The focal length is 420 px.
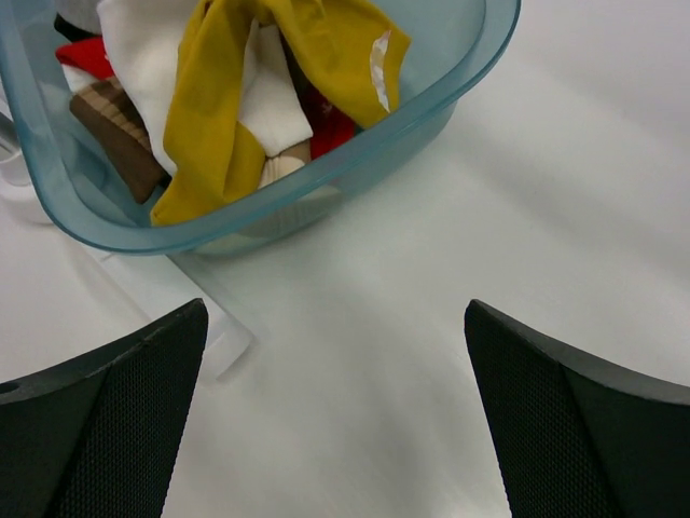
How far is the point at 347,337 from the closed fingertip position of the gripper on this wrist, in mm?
77

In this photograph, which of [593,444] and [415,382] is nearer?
[593,444]

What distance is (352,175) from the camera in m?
0.20

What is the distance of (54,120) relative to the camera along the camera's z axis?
22.7 centimetres

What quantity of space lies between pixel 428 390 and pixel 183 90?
0.582ft

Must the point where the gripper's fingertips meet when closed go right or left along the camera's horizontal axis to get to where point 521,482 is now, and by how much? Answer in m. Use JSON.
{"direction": "right", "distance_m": 0.048}

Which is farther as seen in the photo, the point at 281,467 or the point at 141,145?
the point at 141,145

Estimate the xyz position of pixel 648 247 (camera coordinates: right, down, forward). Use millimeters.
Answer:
(164, -7, 227)

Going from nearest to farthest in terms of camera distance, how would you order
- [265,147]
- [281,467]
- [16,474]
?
[16,474], [281,467], [265,147]

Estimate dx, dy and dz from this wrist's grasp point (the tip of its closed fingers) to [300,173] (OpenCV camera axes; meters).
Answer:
(-0.015, -0.054, 0.025)

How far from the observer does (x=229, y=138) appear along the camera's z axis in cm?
19.6

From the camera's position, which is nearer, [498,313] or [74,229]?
[498,313]

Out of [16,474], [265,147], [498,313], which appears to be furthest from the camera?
[265,147]

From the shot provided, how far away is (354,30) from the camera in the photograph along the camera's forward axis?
0.24 metres

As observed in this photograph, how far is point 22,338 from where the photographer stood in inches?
9.51

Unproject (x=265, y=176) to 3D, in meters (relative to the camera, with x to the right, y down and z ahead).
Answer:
(-0.044, -0.046, 0.231)

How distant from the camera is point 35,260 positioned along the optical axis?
0.26 metres

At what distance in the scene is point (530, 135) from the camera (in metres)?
0.27

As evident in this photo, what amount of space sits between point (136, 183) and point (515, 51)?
0.27 metres

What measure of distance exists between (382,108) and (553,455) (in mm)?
201

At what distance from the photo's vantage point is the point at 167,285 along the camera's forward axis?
0.740 feet

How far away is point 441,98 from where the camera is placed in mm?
175

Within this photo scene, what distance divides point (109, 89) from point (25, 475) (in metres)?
0.24

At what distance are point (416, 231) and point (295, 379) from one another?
106mm

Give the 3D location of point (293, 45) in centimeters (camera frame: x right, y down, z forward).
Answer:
(-2.4, -9.8, 19.2)

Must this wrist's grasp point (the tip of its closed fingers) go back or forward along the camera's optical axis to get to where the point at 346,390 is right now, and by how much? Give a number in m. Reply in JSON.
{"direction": "forward", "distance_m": 0.063}

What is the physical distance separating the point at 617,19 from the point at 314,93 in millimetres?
235
